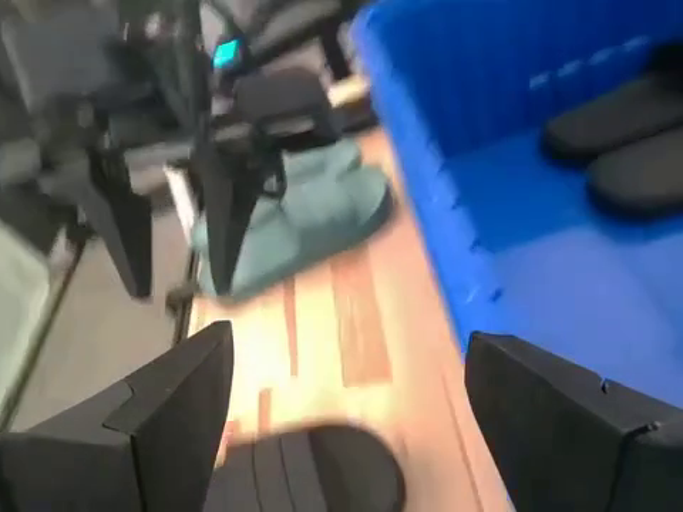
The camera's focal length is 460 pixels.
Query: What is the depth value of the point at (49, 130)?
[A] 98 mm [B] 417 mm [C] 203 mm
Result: C
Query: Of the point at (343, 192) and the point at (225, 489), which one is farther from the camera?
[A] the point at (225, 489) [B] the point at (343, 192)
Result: B
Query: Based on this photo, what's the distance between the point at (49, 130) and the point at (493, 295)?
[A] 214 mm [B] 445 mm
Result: A
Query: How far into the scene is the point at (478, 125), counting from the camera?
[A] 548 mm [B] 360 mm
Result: A
